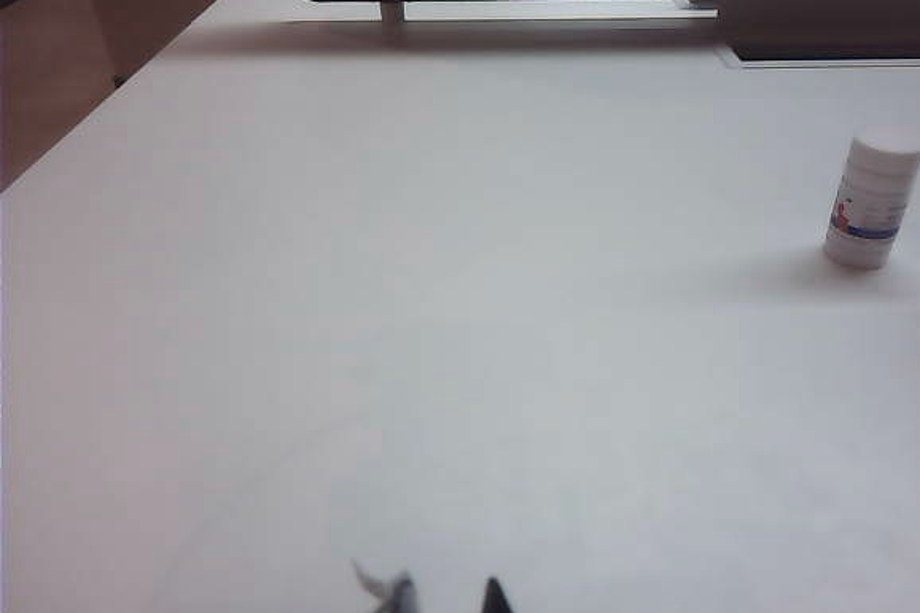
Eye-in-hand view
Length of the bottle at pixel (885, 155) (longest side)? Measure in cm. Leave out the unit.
6.7
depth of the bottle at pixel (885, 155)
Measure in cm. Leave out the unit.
33.3
